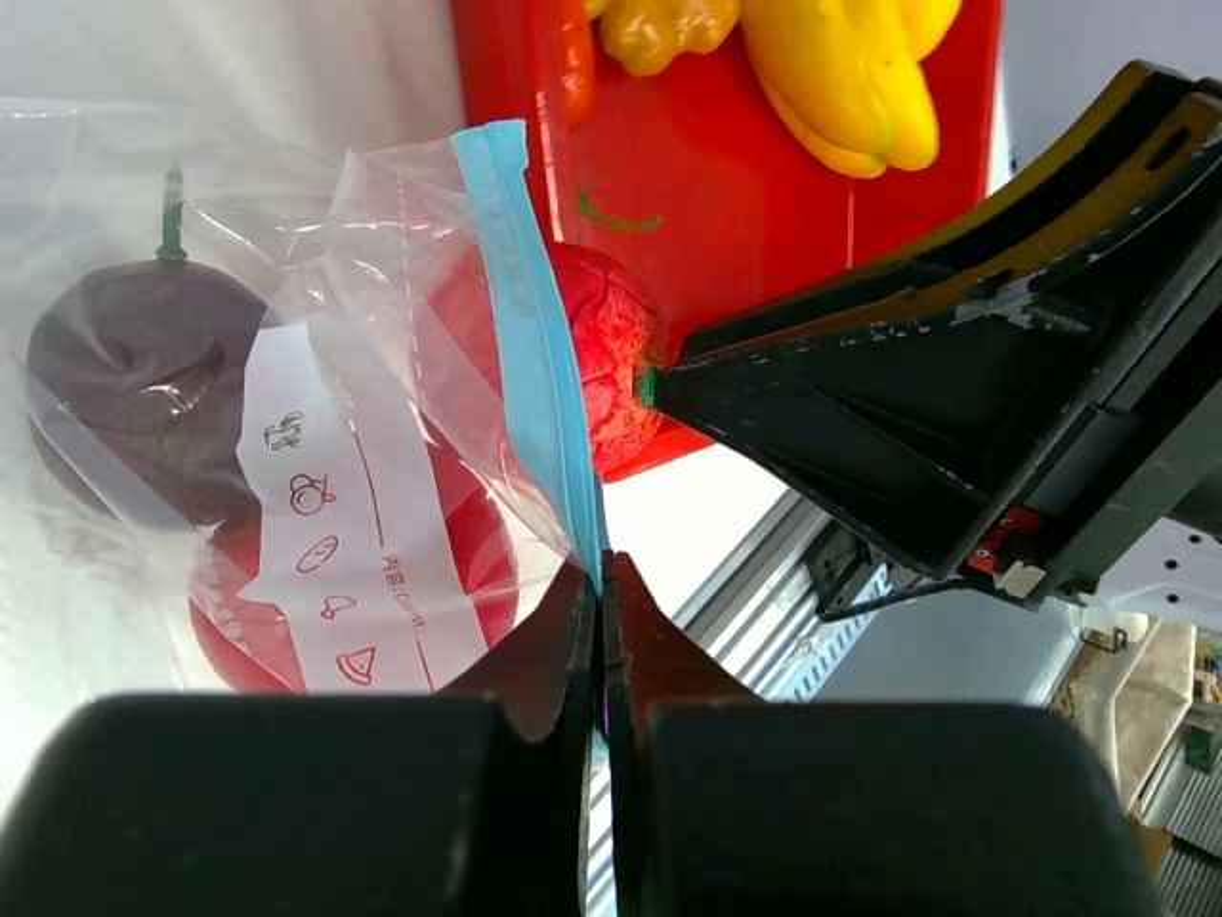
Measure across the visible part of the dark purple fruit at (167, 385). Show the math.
Actual span ≈ 6.1 cm
Endpoints: (108, 448), (254, 294)
Span in the image = √((254 − 108)² + (448 − 294)²) = 212 px
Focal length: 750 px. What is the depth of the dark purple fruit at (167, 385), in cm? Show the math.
Distance from the camera = focal length × actual span / span in the image = 750 × 6.1 / 212 = 21.6 cm
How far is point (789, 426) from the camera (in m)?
0.177
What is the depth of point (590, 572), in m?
0.123
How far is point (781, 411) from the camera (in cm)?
17.5
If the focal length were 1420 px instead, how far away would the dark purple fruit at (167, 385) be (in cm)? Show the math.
Distance from the camera = focal length × actual span / span in the image = 1420 × 6.1 / 212 = 40.9 cm
